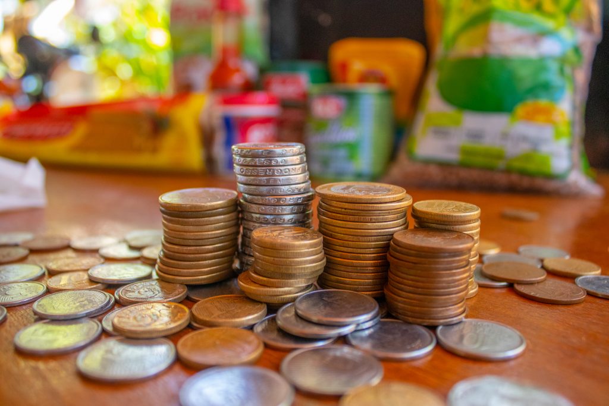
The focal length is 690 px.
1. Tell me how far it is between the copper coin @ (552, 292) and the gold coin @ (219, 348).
102 millimeters
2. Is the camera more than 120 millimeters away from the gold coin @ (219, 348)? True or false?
true
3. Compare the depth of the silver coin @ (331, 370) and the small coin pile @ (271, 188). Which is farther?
the small coin pile
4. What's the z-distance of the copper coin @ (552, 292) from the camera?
207 millimeters
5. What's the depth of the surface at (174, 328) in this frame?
178 millimeters
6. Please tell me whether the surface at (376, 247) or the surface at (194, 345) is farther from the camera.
the surface at (376, 247)
